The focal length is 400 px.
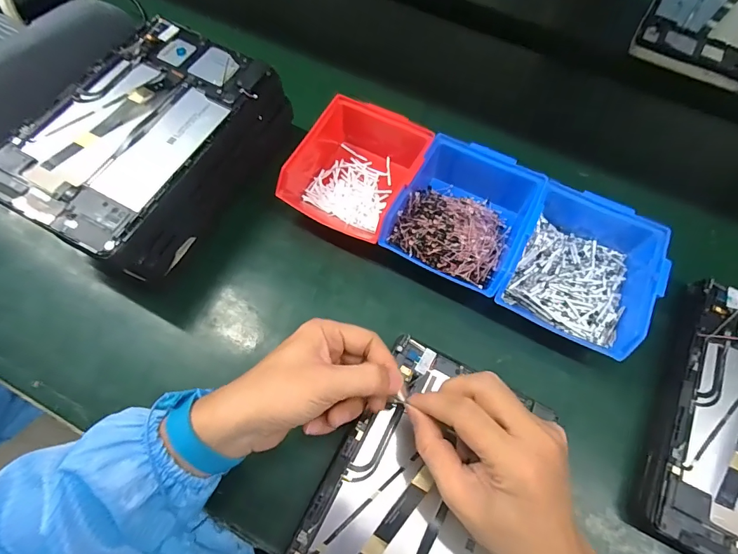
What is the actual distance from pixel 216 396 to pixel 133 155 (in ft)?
0.75

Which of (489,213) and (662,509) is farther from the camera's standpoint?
(489,213)

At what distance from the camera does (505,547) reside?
23.6 cm

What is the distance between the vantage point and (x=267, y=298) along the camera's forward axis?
41.2 cm

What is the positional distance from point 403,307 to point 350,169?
0.572 feet

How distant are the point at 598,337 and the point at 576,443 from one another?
9.7 centimetres

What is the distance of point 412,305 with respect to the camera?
407mm

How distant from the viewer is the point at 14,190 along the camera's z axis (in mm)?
328

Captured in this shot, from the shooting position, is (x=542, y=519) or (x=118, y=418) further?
(x=118, y=418)

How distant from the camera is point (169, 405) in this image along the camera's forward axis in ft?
0.90

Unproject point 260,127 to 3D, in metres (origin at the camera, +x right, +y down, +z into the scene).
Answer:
(-0.113, -0.155, 0.416)

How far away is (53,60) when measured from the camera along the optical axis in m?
0.37

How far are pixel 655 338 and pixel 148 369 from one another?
48.8cm

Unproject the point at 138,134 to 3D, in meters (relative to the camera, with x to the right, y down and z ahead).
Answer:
(-0.208, -0.129, 0.361)

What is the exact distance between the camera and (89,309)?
393 mm

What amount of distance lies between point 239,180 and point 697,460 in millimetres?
494

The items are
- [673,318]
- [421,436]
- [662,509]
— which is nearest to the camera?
[421,436]

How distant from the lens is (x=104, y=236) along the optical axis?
0.32 meters

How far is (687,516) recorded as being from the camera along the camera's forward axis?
1.023ft

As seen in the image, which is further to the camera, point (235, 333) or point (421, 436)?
point (235, 333)

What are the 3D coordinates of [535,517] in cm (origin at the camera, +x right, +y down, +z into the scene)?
(9.5, 13.7, 22.9)

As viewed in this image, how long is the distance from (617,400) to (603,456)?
5.3 centimetres

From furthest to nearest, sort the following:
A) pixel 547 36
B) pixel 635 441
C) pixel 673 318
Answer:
pixel 547 36, pixel 673 318, pixel 635 441
